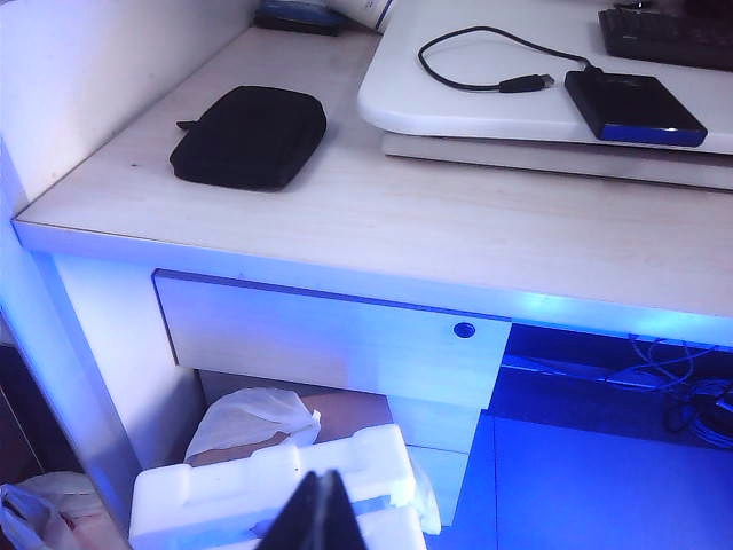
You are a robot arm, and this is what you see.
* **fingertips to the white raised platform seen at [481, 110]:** 39 cm
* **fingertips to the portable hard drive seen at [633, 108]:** 42 cm
